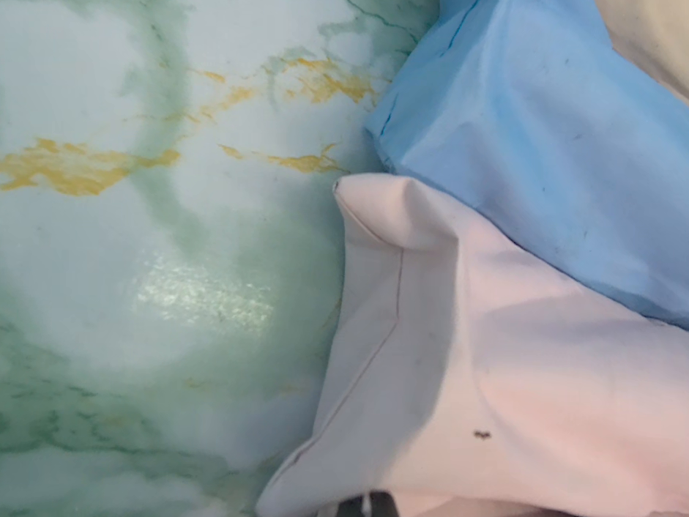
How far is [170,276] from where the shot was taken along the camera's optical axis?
116mm

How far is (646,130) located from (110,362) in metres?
0.144

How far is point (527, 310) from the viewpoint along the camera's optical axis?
0.391ft

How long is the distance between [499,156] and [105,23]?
3.74 inches

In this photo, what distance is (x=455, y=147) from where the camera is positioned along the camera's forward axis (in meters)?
0.113

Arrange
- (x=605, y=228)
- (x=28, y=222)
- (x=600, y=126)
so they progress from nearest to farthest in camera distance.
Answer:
(x=28, y=222), (x=600, y=126), (x=605, y=228)

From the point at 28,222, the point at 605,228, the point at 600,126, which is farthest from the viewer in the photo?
the point at 605,228

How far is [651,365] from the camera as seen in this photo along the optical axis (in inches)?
5.02

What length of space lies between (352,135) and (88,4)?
6.9 cm

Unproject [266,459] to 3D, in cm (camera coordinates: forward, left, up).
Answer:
(12.5, 1.9, -4.7)

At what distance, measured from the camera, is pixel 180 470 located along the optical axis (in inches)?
4.57

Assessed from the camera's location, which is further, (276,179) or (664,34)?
(664,34)

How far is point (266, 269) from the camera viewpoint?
126 mm

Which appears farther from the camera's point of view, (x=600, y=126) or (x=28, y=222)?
(x=600, y=126)

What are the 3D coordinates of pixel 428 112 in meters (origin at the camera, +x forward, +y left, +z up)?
(0.111, -0.019, 0.031)

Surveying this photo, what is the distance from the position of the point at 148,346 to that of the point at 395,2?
0.113 metres

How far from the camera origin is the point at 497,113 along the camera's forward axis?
11.3 centimetres

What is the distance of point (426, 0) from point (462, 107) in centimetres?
6.0

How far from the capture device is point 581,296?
0.138 metres

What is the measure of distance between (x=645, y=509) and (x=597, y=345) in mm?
52

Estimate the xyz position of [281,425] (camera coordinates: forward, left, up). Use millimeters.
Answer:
(127, 16, -40)

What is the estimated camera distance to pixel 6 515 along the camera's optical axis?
10.1 centimetres

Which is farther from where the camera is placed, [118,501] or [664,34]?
[664,34]
